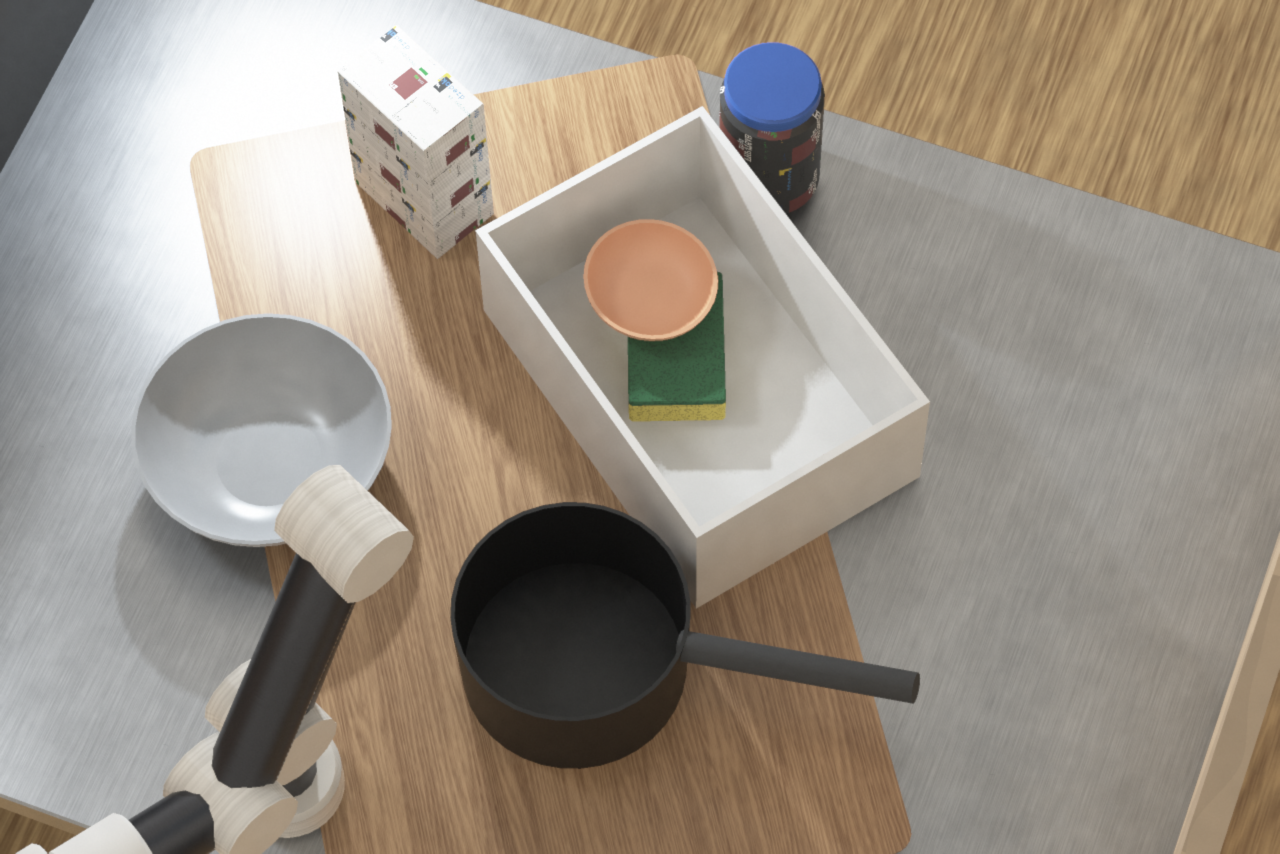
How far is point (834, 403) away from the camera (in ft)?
8.688

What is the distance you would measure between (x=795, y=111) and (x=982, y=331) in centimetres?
22.9

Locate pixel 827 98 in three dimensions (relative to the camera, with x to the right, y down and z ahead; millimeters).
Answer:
(193, -339, 3606)

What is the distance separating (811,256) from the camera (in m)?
2.572

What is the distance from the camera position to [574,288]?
2.697 metres

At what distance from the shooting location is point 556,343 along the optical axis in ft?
8.340

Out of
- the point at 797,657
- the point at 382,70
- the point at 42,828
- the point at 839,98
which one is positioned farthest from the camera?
the point at 839,98

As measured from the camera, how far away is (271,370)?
2650 mm

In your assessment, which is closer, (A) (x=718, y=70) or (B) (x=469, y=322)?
(B) (x=469, y=322)

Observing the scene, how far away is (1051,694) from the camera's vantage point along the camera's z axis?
2.541 m

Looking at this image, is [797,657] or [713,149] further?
[713,149]

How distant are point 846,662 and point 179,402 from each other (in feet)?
1.837

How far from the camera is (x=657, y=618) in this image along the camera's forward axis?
8.419ft

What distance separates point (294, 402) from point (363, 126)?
0.215 metres

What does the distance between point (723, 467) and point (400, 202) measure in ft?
1.073

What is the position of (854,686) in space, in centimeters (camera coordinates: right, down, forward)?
(14.8, 18.0, 242.1)

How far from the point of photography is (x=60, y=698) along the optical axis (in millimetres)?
2548
